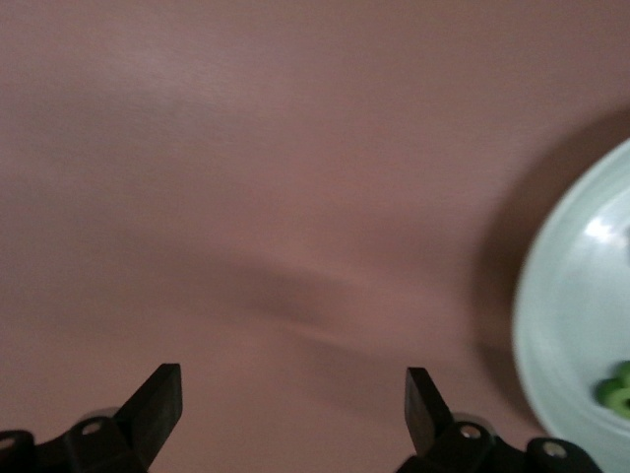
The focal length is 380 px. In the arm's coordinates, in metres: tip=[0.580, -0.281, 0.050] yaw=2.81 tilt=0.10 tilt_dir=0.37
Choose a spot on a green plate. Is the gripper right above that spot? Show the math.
Green plate: pixel (561, 324)
Spot straight below the gripper: (307, 334)
Offset right in the image ≈ 0.137 m
Offset up in the image ≈ 0.009 m
Image right, in the arm's axes = (cos(yaw), sin(yaw)) = (cos(2.81), sin(2.81)) = (-0.946, 0.326)
Image up, in the arm's axes = (-sin(yaw), cos(yaw)) = (-0.326, -0.946)
Move = offset right × image right + offset up × image up = 0.137 × (-0.946, 0.326) + 0.009 × (-0.326, -0.946) = (-0.133, 0.036) m
Goal = tip + move = (0.580, -0.281) + (-0.133, 0.036) = (0.447, -0.245) m
Distance to move = √((-0.133)² + 0.036²) = 0.138 m
Lined up (within 0.02 m)? 0.138 ≥ 0.02, so no
